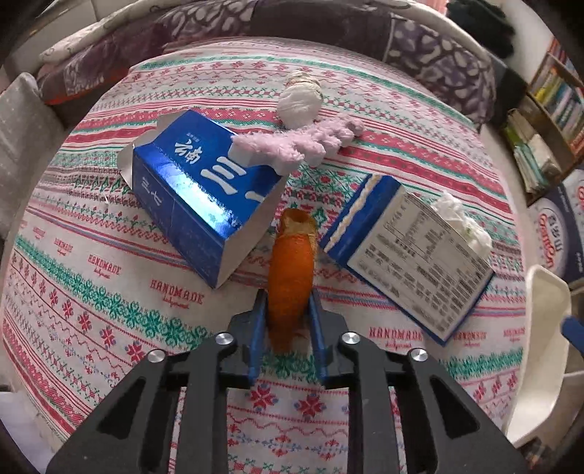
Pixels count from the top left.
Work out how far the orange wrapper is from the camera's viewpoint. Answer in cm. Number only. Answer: 11.7
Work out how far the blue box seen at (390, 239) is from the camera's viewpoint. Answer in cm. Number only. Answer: 11.1
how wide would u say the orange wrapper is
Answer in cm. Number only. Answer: 2.2
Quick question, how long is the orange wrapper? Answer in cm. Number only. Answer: 8.3
